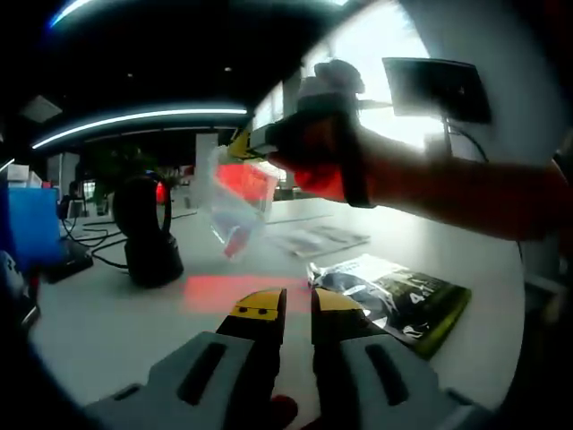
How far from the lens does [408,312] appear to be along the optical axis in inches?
4.71

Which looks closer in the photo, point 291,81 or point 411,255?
point 411,255

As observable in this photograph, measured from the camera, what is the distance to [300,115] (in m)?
0.17

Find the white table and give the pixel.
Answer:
[98,313]

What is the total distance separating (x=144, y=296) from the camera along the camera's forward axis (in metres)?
0.17

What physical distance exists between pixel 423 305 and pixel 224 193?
0.949ft

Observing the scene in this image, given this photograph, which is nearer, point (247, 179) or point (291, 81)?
point (247, 179)

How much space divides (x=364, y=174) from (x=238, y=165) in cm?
18.3

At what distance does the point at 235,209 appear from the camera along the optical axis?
0.27 meters

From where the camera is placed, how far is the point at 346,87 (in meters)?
0.15

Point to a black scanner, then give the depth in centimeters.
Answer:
[148,235], 18.7 centimeters

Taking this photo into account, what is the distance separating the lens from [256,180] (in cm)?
25.5

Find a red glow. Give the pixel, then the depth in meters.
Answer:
[228,290], 0.213 meters

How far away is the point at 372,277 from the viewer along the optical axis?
0.616 ft

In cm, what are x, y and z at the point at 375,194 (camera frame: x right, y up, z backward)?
(6.9, 1.2, -14.6)

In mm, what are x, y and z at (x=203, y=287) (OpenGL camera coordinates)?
(-117, -102, -215)

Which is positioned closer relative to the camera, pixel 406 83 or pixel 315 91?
pixel 315 91

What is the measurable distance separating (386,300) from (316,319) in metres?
0.10

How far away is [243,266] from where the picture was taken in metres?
0.29

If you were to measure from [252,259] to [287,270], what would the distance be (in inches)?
3.28
